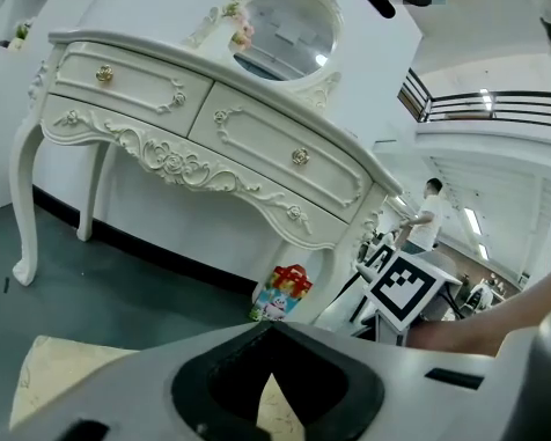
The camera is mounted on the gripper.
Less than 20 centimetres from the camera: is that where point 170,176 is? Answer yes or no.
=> No
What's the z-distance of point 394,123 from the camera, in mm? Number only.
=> 2340
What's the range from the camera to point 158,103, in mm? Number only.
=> 244
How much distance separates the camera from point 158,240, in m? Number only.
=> 0.712
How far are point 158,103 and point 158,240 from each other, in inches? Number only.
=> 25.7
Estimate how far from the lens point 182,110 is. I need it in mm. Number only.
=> 263
